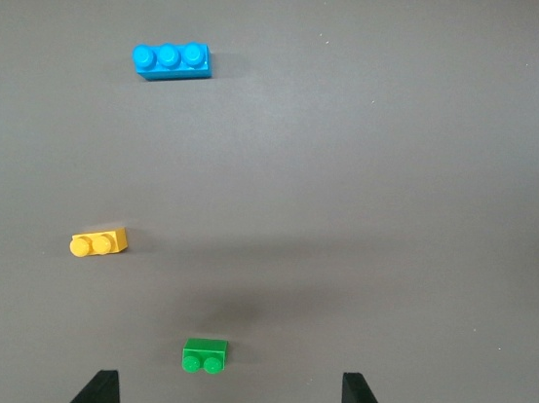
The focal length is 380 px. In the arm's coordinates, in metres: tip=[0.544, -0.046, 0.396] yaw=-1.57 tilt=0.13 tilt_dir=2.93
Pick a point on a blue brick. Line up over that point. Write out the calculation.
Blue brick: at (168, 60)
Spot straight below the gripper: (256, 220)
Offset right in the image: about -0.107 m
Offset up in the image: about 0.214 m
Image right, in the arm's axes = (cos(yaw), sin(yaw)) = (cos(-1.57), sin(-1.57)) = (0.001, -1.000)
Image up, in the arm's axes = (-sin(yaw), cos(yaw)) = (1.000, 0.001)
Move = offset right * image right + offset up * image up = -0.107 * (0.001, -1.000) + 0.214 * (1.000, 0.001) = (0.214, 0.107) m
New position = tip + move = (0.544, -0.046) + (0.214, 0.107) = (0.758, 0.061) m
Length of the move = sqrt(0.214^2 + 0.107^2) = 0.239 m
Lined up already (within 0.02 m)? 0.239 >= 0.02, so no
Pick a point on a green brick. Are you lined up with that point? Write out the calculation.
Green brick: at (207, 354)
Spot straight below the gripper: (256, 220)
Offset right in the image: about -0.077 m
Offset up in the image: about -0.193 m
Image right, in the arm's axes = (cos(yaw), sin(yaw)) = (cos(-1.57), sin(-1.57)) = (0.001, -1.000)
Image up, in the arm's axes = (-sin(yaw), cos(yaw)) = (1.000, 0.001)
Move = offset right * image right + offset up * image up = -0.077 * (0.001, -1.000) + (-0.193) * (1.000, 0.001) = (-0.193, 0.077) m
New position = tip + move = (0.544, -0.046) + (-0.193, 0.077) = (0.351, 0.031) m
Length of the move = sqrt((-0.193)^2 + 0.077^2) = 0.208 m
Lined up (within 0.02 m)? 0.208 >= 0.02, so no
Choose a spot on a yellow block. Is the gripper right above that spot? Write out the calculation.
Yellow block: at (104, 242)
Spot straight below the gripper: (256, 220)
Offset right in the image: about -0.208 m
Offset up in the image: about -0.018 m
Image right, in the arm's axes = (cos(yaw), sin(yaw)) = (cos(-1.57), sin(-1.57)) = (0.001, -1.000)
Image up, in the arm's axes = (-sin(yaw), cos(yaw)) = (1.000, 0.001)
Move = offset right * image right + offset up * image up = -0.208 * (0.001, -1.000) + (-0.018) * (1.000, 0.001) = (-0.018, 0.208) m
New position = tip + move = (0.544, -0.046) + (-0.018, 0.208) = (0.526, 0.162) m
Length of the move = sqrt((-0.018)^2 + 0.208^2) = 0.209 m
Lined up (within 0.02 m)? 0.209 >= 0.02, so no
